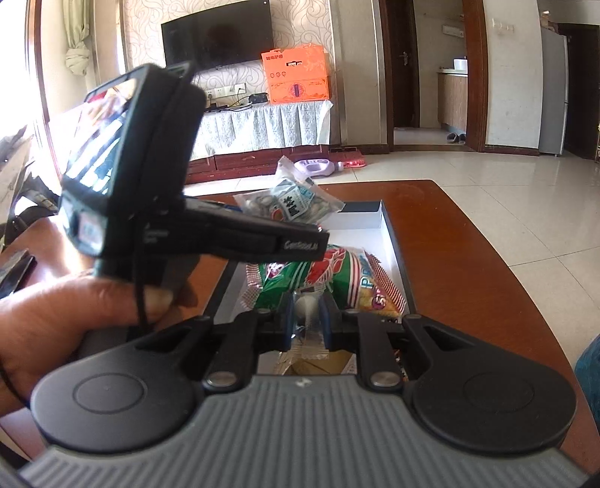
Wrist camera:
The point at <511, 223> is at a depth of 120 cm.
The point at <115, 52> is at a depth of 182 cm.
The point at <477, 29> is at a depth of 170 cm.
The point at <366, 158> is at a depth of 223 cm.
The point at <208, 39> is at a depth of 181 cm.
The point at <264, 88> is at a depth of 213 cm.
